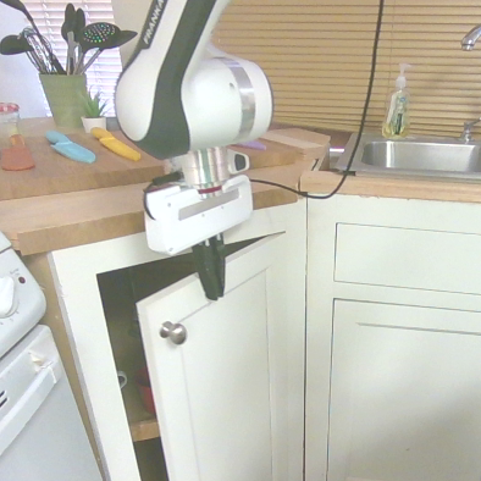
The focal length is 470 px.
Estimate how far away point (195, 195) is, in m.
0.627
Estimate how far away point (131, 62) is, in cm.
45.8
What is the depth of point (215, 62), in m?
0.507
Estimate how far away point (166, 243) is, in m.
0.592
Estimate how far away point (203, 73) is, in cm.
48.7
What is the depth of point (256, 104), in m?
0.531
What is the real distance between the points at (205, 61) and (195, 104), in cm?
6.3
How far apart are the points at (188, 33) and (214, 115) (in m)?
0.094
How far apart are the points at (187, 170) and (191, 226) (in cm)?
7.2
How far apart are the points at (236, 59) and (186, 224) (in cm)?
20.8
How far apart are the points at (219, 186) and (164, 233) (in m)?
0.111
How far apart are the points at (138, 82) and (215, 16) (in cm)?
10.1
